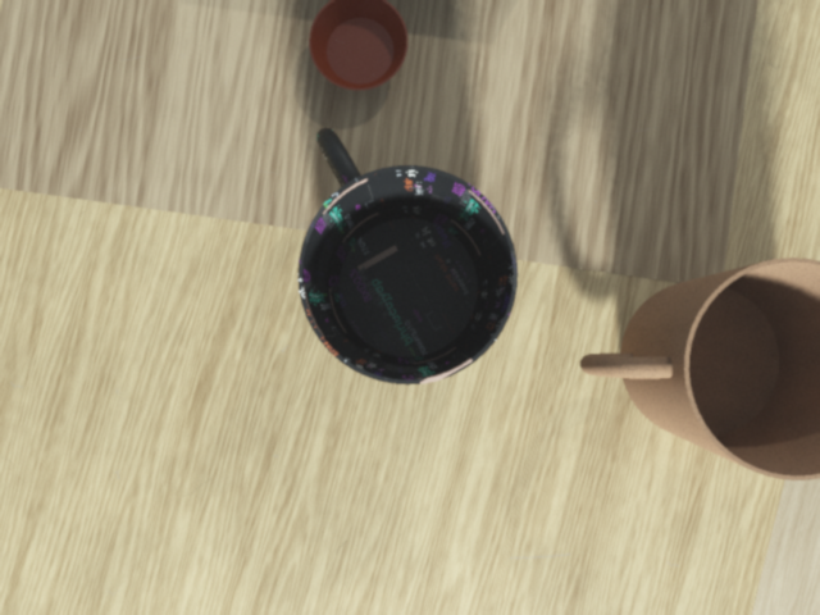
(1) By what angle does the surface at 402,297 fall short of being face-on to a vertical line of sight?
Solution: roughly 0 deg
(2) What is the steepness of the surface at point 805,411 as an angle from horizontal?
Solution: roughly 88 deg
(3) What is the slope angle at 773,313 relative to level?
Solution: roughly 88 deg
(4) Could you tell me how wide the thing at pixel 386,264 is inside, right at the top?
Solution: roughly 9.4 cm
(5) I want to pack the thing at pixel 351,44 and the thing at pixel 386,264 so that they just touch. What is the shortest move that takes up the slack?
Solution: roughly 4.1 cm
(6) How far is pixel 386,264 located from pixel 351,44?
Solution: roughly 12.9 cm
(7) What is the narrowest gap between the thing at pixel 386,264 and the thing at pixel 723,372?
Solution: roughly 4.8 cm
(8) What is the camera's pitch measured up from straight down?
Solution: roughly 2 deg
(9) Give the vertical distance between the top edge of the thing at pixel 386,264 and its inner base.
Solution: roughly 9.2 cm
